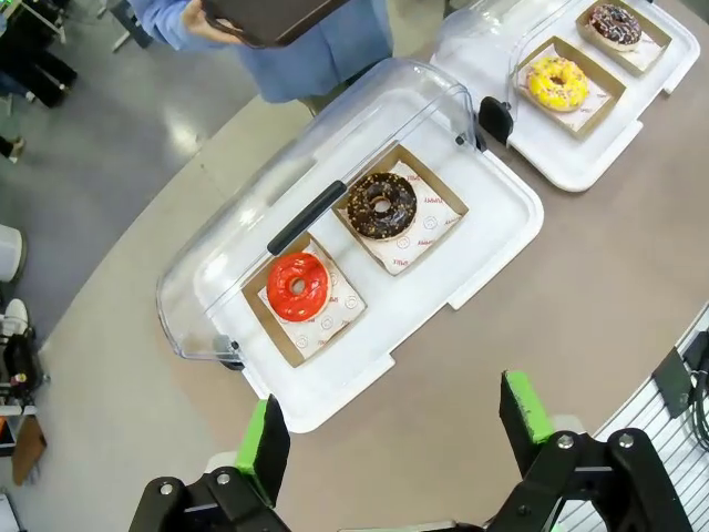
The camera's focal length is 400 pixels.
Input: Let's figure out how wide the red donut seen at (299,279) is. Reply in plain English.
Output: It measures about 8.7 cm.
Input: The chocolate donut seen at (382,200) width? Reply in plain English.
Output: roughly 9.1 cm
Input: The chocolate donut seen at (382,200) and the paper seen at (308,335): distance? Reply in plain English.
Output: The distance is about 20.9 cm.
